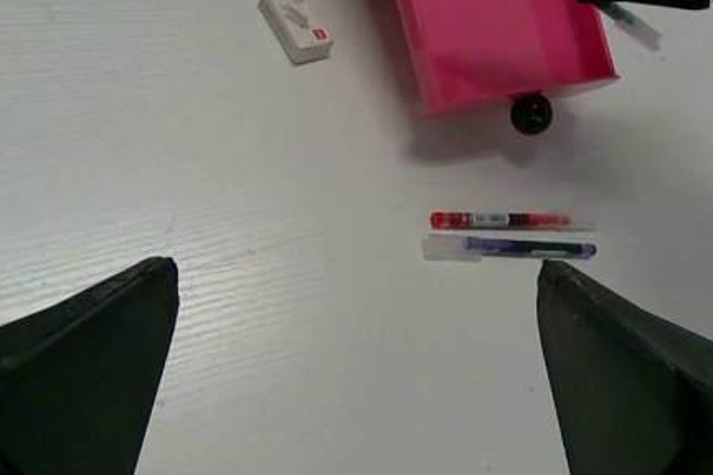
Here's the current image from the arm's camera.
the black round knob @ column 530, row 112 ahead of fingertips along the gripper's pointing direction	255mm.
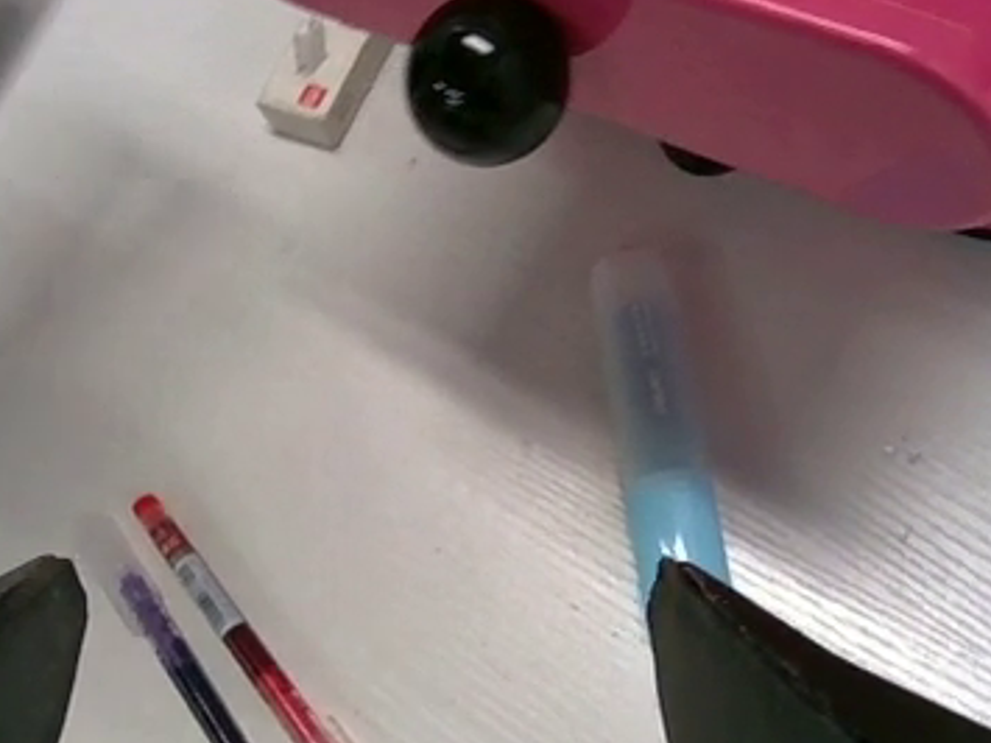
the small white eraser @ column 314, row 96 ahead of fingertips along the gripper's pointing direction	258mm.
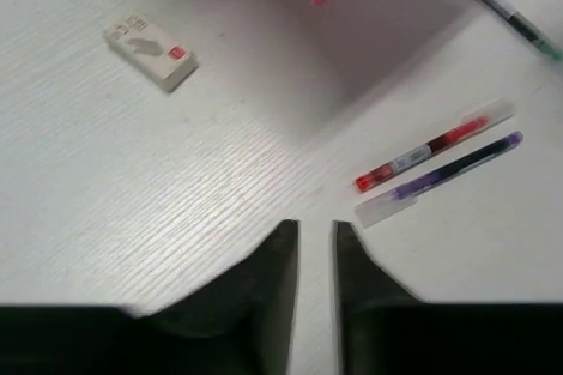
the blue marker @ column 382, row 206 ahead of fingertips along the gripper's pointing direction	110mm.
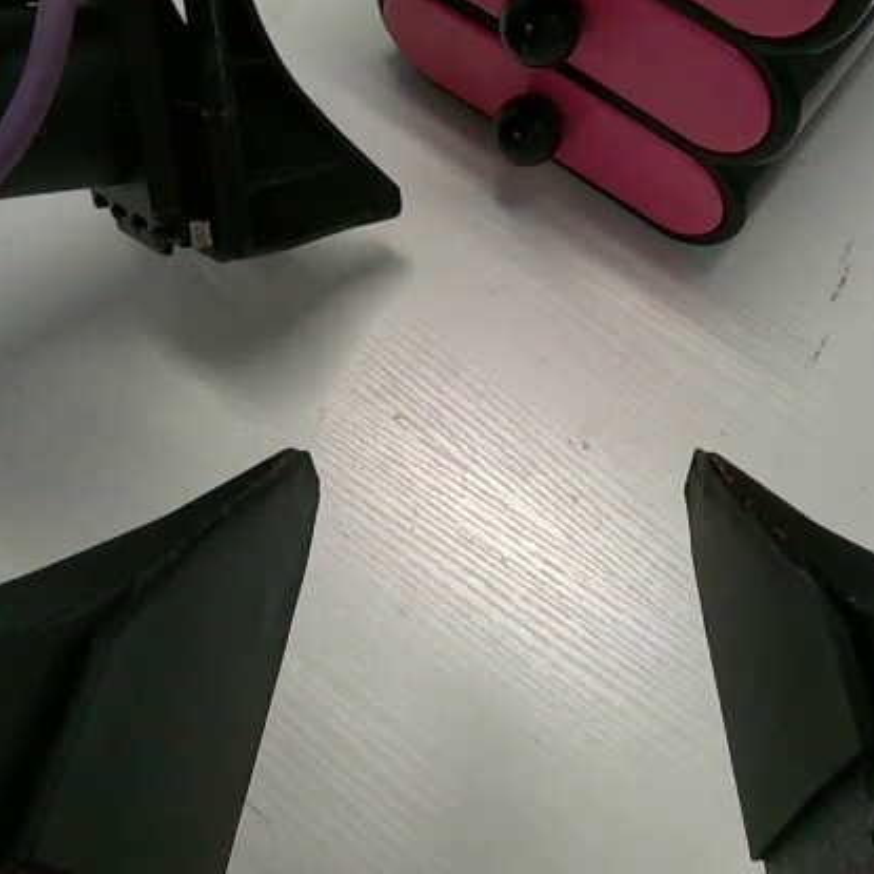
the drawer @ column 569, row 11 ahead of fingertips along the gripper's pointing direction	209mm.
